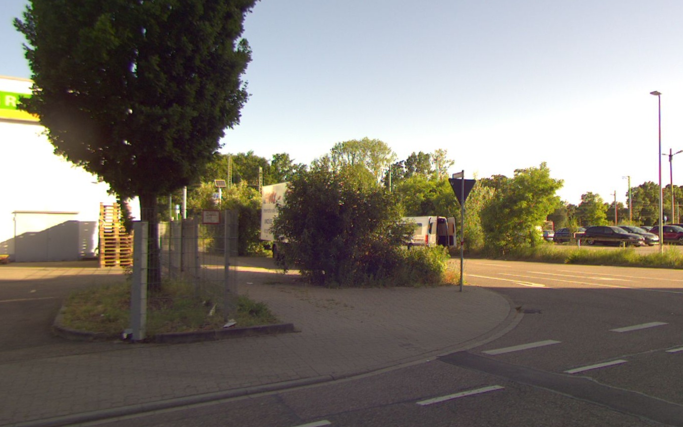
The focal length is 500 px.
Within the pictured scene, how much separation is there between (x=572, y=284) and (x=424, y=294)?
5.41m

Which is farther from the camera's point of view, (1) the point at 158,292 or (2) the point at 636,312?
(1) the point at 158,292

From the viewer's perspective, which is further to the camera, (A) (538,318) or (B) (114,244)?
(B) (114,244)

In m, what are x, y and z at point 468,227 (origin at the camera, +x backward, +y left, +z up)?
(-36.60, -9.57, -1.01)

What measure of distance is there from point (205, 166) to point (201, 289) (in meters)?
2.83

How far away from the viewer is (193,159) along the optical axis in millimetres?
10795

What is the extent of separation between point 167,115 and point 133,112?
1.97 metres

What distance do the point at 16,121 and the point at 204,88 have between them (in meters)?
19.0

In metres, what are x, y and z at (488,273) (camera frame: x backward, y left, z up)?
(-17.09, -5.18, -2.05)

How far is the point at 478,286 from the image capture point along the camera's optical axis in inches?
529

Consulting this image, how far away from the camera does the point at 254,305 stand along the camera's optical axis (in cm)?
908

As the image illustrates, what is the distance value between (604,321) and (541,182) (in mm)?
23439

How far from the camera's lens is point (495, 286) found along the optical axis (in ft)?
45.5

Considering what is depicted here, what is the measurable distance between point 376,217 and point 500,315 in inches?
277

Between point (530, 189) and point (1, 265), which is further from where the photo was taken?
point (530, 189)

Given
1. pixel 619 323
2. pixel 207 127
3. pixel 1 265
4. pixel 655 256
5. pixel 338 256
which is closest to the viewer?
pixel 619 323

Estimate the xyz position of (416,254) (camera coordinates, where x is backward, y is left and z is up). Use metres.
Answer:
(-15.39, -2.38, -1.24)

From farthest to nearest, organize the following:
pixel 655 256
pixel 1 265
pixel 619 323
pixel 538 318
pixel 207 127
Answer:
1. pixel 655 256
2. pixel 1 265
3. pixel 207 127
4. pixel 538 318
5. pixel 619 323

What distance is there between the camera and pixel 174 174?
10.8 metres

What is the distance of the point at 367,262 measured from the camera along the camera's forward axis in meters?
15.0

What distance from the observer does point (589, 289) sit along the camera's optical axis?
12.8 m

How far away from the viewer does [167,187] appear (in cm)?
1115

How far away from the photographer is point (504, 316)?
9.34 meters
